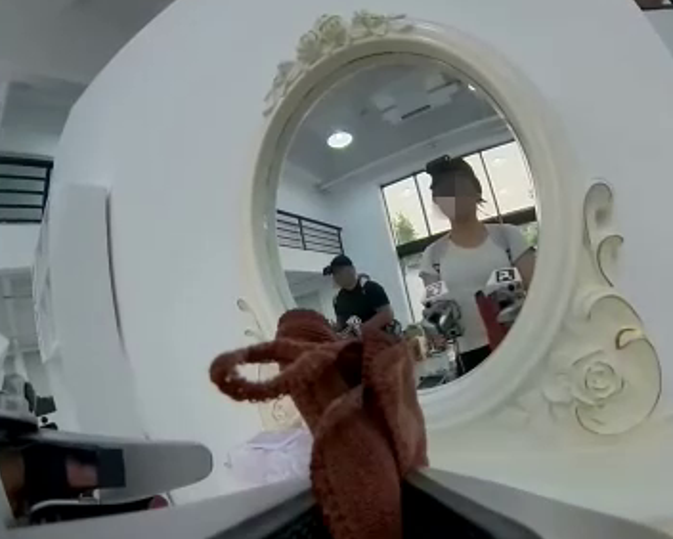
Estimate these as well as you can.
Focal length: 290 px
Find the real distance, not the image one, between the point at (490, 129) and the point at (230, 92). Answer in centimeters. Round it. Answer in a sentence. The distance from the point at (490, 129) to the point at (230, 92) is 58 cm.
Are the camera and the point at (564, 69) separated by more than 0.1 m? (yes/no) yes
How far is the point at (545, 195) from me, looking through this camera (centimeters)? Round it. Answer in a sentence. The z-distance from the camera to the point at (545, 195) is 29 cm.
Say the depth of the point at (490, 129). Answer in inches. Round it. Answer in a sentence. The distance between the lens and the point at (490, 129) is 14 in.
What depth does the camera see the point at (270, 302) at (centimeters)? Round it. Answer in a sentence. Looking through the camera, the point at (270, 302) is about 52 cm away.
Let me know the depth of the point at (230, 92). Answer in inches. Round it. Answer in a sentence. Along the camera's viewing axis, the point at (230, 92) is 25 in out.
